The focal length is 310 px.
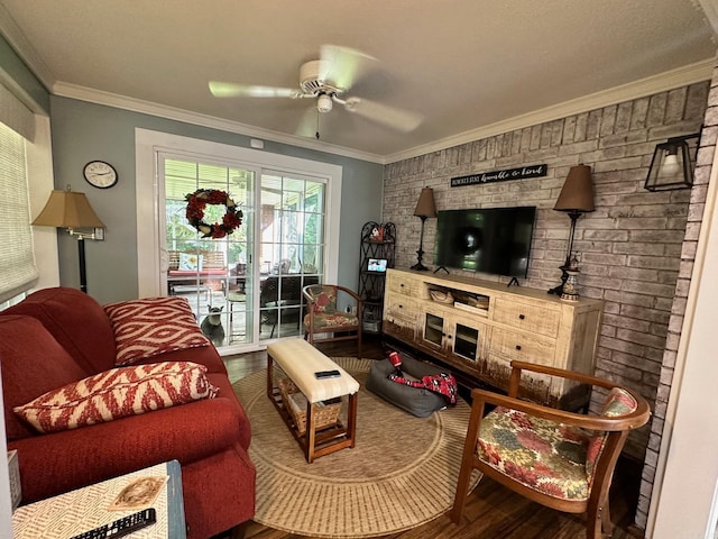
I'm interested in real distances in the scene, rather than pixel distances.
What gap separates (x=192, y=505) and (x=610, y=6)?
2.61 m

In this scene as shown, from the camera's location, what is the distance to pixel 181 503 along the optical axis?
807mm

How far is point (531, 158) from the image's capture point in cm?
254

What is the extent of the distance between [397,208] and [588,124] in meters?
2.12

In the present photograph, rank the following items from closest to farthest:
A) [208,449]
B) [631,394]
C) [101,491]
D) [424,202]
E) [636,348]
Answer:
[101,491]
[208,449]
[631,394]
[636,348]
[424,202]

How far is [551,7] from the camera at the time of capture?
137 centimetres

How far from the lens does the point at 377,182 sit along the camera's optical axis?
4117mm

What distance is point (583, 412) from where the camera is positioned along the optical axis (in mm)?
2252

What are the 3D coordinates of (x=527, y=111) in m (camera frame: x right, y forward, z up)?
(1.35, 2.44, 1.26)

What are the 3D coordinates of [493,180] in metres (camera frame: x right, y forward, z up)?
(1.23, 2.80, 0.82)

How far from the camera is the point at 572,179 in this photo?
2.12m

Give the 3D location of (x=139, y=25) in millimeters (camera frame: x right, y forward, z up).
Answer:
(-1176, 1638, 1309)

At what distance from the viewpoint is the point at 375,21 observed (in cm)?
151

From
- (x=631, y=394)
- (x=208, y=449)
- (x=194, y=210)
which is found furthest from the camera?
(x=194, y=210)

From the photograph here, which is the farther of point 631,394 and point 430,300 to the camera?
point 430,300

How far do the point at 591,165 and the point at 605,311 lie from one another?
103 cm

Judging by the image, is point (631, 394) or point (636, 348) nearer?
point (631, 394)

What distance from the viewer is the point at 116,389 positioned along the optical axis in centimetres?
102

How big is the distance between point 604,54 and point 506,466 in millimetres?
2182

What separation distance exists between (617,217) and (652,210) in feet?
0.57

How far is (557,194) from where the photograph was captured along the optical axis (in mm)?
2387

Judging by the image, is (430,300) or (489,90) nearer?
(489,90)

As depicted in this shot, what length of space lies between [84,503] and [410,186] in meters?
3.64
